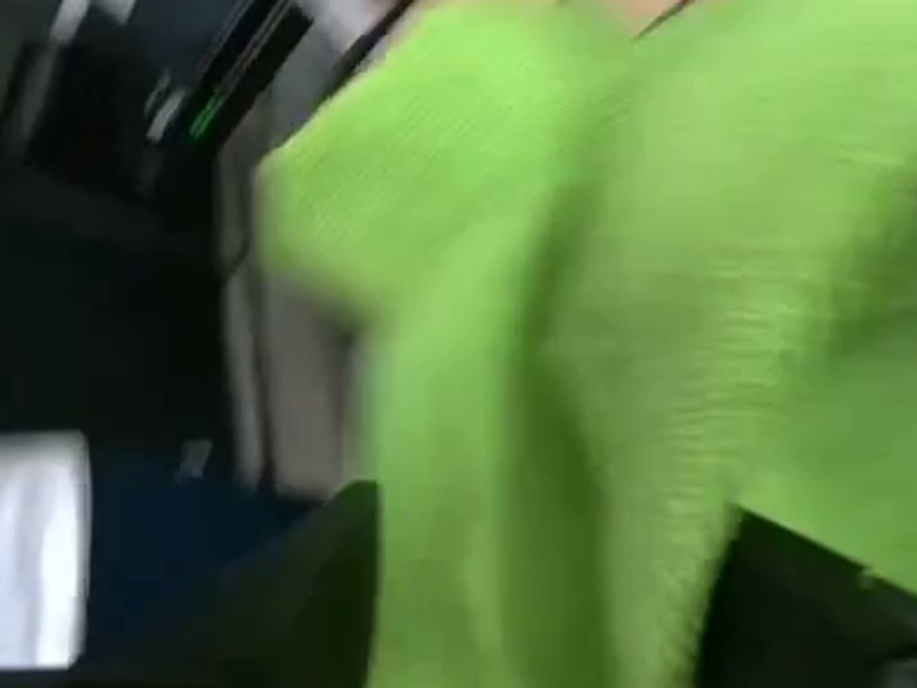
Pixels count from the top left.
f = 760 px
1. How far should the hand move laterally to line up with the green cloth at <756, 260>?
1.1 inches to the right
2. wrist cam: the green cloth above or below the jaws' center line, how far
1.4 inches up
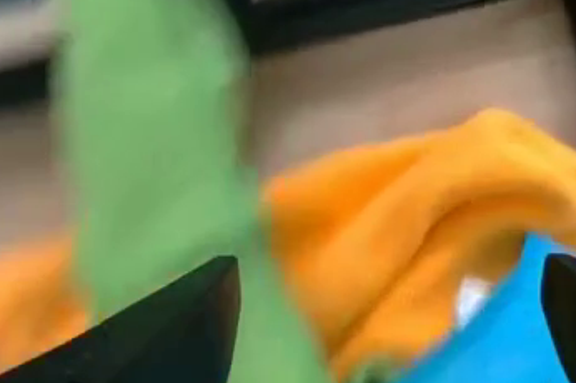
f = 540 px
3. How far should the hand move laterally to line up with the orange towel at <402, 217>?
0.4 inches to the right
